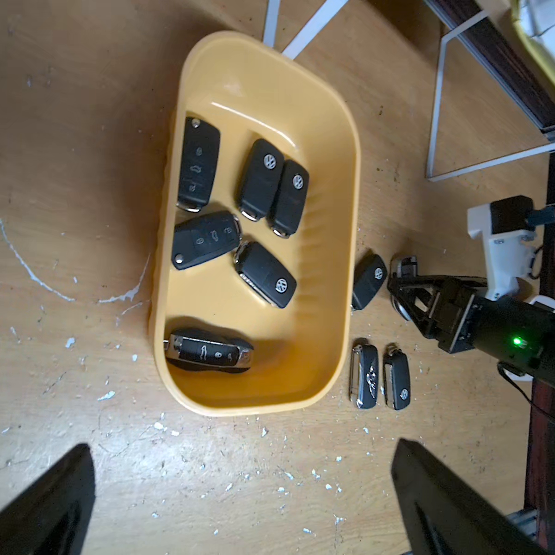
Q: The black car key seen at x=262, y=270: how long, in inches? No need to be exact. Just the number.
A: 3
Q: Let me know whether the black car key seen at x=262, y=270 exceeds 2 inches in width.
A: no
